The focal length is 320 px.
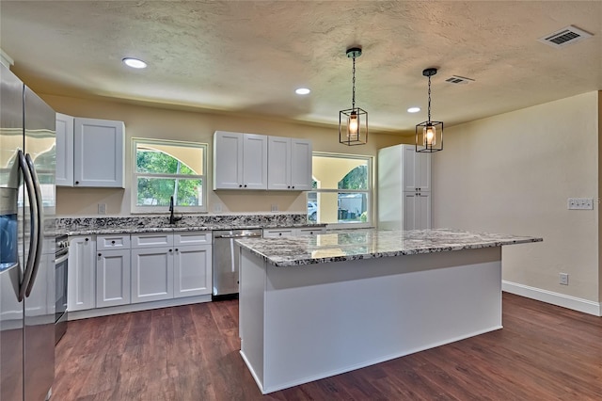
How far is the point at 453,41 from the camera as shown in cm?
236

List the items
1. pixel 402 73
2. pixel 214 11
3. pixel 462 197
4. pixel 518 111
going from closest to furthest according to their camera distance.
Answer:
1. pixel 214 11
2. pixel 402 73
3. pixel 518 111
4. pixel 462 197

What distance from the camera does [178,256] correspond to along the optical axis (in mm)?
3625

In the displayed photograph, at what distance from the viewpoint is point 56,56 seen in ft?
8.59

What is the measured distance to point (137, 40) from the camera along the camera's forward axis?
92.8 inches

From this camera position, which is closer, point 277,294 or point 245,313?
point 277,294

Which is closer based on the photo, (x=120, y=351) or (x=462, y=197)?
(x=120, y=351)

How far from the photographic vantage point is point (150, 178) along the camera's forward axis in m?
4.11

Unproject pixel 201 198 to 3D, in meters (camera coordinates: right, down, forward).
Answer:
(-1.35, -0.03, 4.37)

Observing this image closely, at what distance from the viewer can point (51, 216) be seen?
1878mm

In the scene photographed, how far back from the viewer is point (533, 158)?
3953mm

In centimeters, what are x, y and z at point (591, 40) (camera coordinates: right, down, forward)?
(210, -116, 232)

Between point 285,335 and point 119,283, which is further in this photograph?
point 119,283

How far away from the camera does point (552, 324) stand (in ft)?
10.3

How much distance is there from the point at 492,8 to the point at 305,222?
3568 millimetres

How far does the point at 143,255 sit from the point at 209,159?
5.00 ft

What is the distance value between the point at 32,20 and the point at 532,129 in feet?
16.4

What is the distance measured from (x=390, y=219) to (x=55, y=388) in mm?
4564

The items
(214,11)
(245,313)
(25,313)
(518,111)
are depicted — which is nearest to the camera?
(25,313)

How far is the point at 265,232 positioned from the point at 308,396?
7.51 feet

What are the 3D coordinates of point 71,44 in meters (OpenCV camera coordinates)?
(-1.74, -1.18, 2.43)

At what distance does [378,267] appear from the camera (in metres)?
2.36

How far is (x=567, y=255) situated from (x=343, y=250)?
3.16 meters
